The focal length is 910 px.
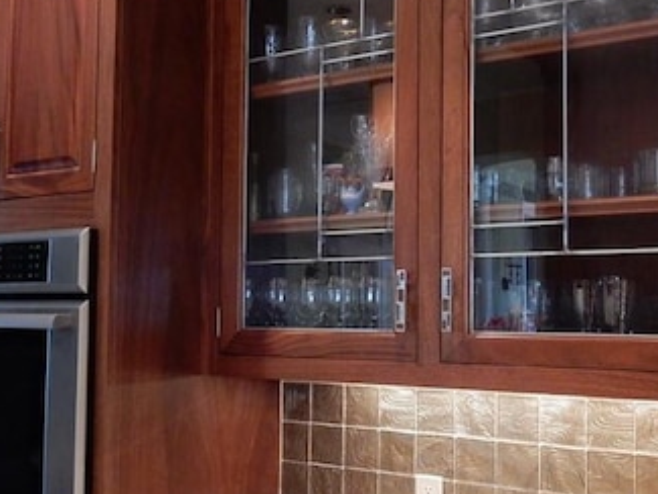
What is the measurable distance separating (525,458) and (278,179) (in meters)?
0.79

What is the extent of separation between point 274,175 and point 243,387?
0.50 meters

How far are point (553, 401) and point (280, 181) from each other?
74cm

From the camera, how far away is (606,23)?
1.64 metres

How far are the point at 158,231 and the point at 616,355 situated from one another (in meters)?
0.94

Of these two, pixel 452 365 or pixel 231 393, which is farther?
pixel 231 393

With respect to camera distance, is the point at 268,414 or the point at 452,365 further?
the point at 268,414

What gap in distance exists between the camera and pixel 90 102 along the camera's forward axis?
1.85m

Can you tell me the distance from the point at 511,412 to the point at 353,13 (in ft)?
2.96

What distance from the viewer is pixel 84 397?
5.78 ft

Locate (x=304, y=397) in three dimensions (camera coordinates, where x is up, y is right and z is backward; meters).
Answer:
(-0.37, -0.06, -2.21)

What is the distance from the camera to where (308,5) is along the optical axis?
6.55ft

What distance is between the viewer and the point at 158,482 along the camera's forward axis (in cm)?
187

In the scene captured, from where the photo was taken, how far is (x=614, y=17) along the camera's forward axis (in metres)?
1.64

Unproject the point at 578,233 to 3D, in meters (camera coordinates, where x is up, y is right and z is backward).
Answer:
(0.02, 0.44, -1.64)

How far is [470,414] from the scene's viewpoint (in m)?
1.99

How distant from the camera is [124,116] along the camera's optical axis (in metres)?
1.83

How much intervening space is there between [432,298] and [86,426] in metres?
0.72

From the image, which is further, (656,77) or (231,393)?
(231,393)

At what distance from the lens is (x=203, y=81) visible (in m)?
2.04

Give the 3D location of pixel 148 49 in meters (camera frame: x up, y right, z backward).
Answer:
(0.41, -0.38, -1.90)
